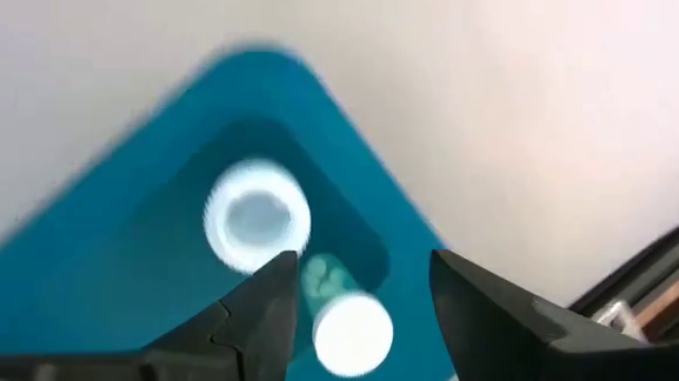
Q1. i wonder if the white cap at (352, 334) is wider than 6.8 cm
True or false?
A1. False

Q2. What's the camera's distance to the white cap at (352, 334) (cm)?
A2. 13

